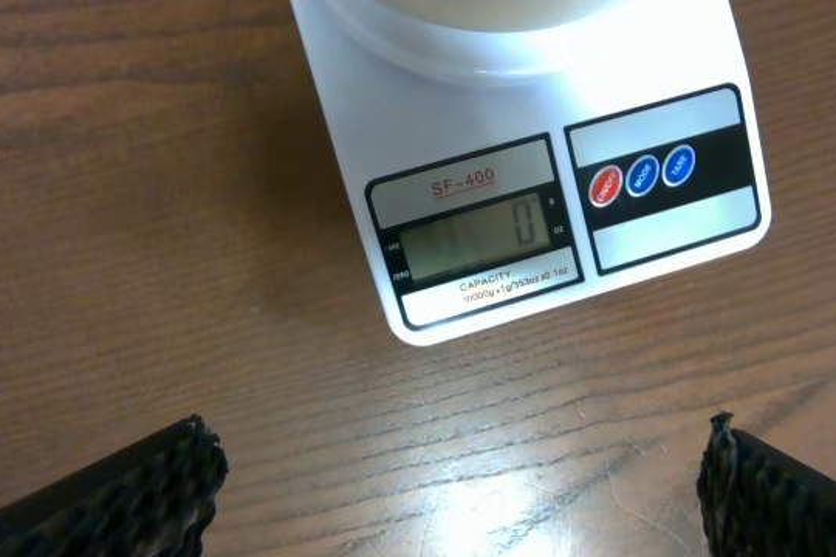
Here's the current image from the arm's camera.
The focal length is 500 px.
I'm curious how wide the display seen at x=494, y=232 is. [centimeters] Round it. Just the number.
2
